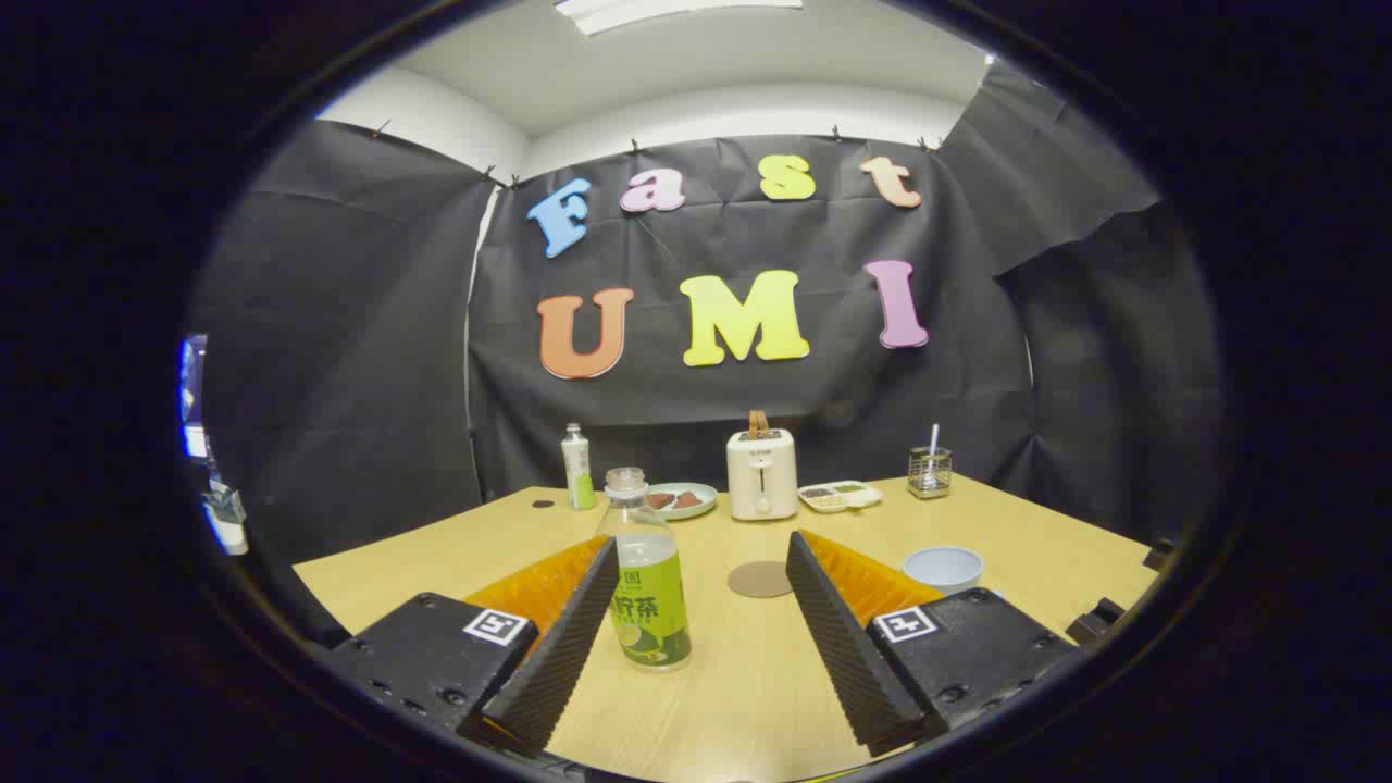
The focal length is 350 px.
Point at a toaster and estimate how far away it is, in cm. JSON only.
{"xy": [761, 475], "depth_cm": 57.5}
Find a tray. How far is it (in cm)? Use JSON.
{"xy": [841, 495], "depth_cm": 62.0}
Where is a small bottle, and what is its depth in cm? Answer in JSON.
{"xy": [578, 469], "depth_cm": 68.4}
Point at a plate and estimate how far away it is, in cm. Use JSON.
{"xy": [708, 502], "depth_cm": 64.5}
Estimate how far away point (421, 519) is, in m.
0.662
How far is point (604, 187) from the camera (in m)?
1.008
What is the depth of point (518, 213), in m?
1.021
